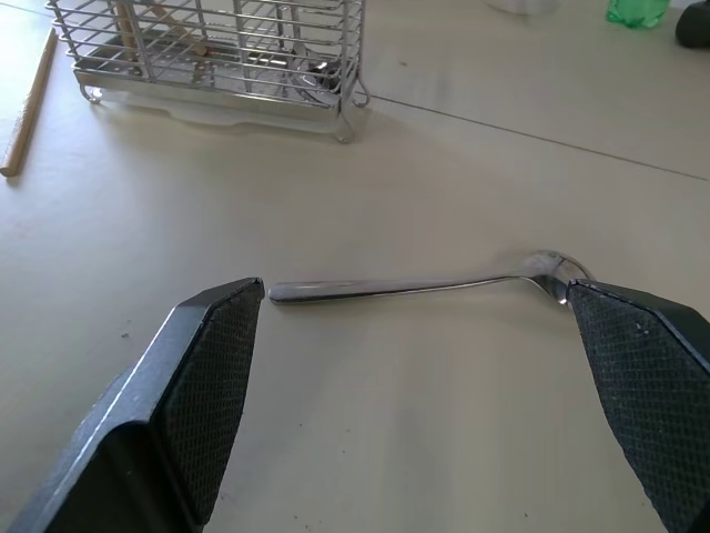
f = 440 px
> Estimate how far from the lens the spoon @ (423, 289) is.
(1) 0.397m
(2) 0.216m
2
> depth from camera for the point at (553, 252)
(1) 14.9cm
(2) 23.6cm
2
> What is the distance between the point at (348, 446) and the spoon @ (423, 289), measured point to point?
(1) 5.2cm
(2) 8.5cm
2
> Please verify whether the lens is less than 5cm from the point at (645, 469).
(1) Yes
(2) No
2
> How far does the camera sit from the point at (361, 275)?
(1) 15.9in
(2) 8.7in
2
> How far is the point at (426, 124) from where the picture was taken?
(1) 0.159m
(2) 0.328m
2
